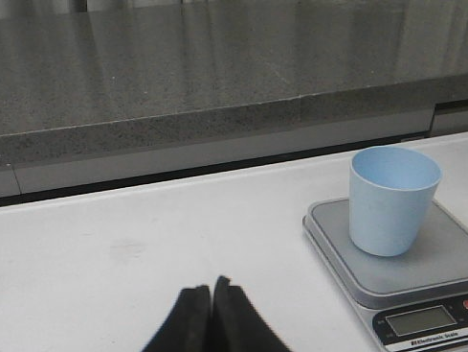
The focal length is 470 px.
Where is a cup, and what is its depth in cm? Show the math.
Position in the image: (391, 199)
Endpoints: (395, 147), (395, 255)
Span in pixels = 255 − 147 = 108 px
True span ≈ 10.1 cm
Depth = focal length × true span ÷ span in pixels = 470 × 10.1 ÷ 108 = 44.0 cm
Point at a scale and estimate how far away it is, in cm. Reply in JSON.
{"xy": [457, 250], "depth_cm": 44.8}
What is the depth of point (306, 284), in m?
0.469
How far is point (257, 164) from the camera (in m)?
0.674
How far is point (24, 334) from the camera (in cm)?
43.2
